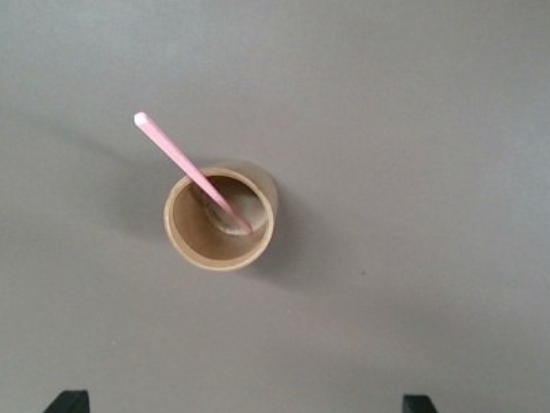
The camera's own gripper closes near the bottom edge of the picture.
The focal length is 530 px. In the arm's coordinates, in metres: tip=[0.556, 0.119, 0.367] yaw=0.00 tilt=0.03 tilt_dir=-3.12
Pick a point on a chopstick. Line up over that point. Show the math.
Chopstick: pixel (194, 173)
Where the gripper would land: (283, 230)
Gap right in the picture ≈ -0.062 m
Gap up in the picture ≈ 0.062 m
Picture right, in the arm's axes = (cos(yaw), sin(yaw)) = (cos(0.00), sin(0.00)) = (1.000, 0.000)
Picture up, in the arm's axes = (-sin(yaw), cos(yaw)) = (0.000, 1.000)
Move = gap right × picture right + gap up × picture up = -0.062 × (1.000, 0.000) + 0.062 × (0.000, 1.000) = (-0.062, 0.062) m
New position = tip + move = (0.556, 0.119) + (-0.062, 0.062) = (0.494, 0.181) m
Distance to move = √((-0.062)² + 0.062²) = 0.088 m
Lined up already (within 0.02 m)? 0.088 ≥ 0.02, so no
